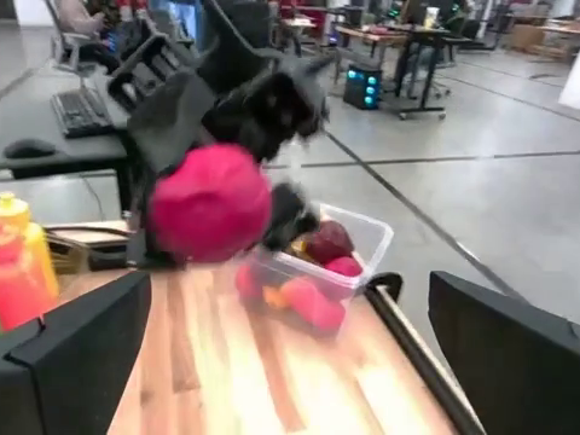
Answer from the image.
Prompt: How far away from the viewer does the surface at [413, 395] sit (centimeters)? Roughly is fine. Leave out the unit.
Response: 58

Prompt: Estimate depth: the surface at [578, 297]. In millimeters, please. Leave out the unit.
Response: 2332

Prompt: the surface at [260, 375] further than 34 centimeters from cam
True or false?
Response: True

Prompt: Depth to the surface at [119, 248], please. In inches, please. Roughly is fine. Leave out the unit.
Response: 30

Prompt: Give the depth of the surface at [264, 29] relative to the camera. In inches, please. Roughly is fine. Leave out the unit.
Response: 13

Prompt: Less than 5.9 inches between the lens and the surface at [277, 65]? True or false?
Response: False

